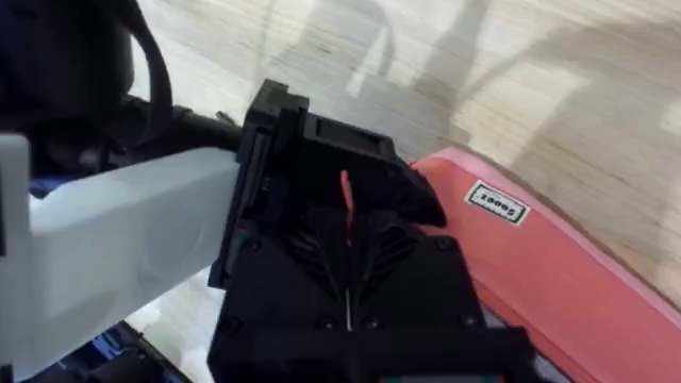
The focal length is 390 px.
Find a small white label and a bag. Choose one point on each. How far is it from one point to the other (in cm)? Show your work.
Small white label: pixel (497, 202), depth ≈ 25.1 cm
Bag: pixel (553, 266), depth ≈ 23.4 cm
Offset in the image plane ≈ 4.7 cm
Depth offset = 25.1 − 23.4 = 1.7 cm
Straight-line distance = √(offset in the image plane² + depth offset²) = √(4.7² + 1.7²) = 5.0 cm
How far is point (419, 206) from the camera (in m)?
0.214
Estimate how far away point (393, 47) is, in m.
0.301
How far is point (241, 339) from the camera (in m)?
0.126
